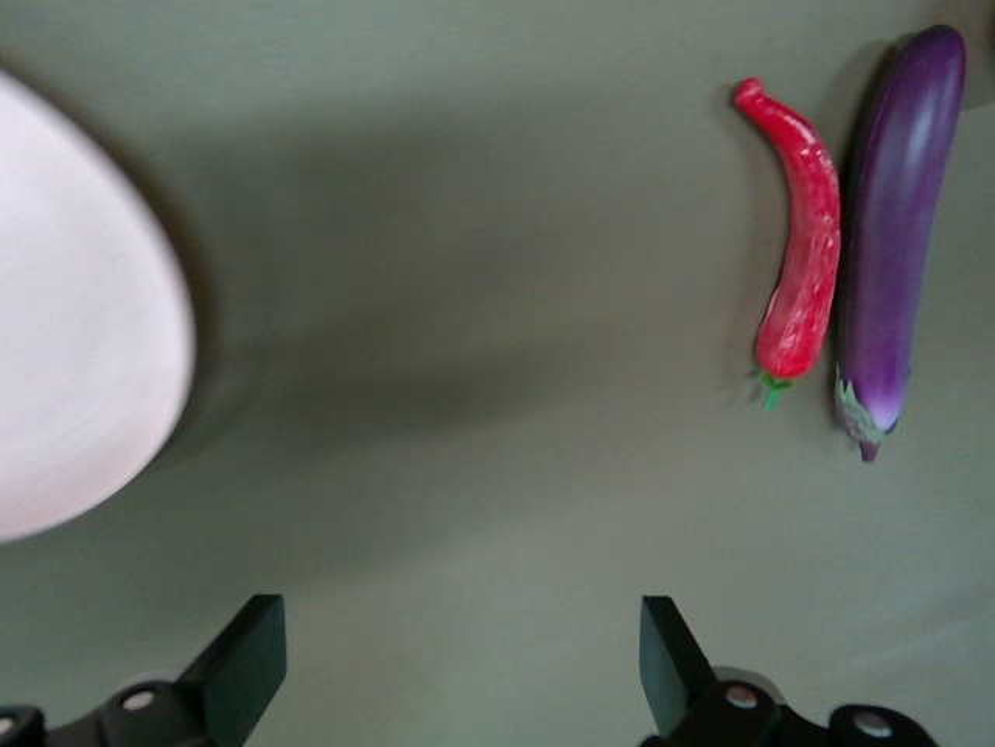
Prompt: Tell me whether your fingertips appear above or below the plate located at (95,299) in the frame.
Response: Below

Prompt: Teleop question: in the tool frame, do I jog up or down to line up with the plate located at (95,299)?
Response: Up

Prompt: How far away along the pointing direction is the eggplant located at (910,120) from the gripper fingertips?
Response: Approximately 130mm

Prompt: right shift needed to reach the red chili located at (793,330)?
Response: Yes

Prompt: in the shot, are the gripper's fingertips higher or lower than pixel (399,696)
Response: Higher

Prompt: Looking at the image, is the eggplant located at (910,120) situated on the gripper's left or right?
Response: Right

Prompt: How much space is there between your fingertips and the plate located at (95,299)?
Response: Approximately 195mm

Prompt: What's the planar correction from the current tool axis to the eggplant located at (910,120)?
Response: 200mm to the right; 172mm up

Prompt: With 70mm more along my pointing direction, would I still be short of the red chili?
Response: Yes

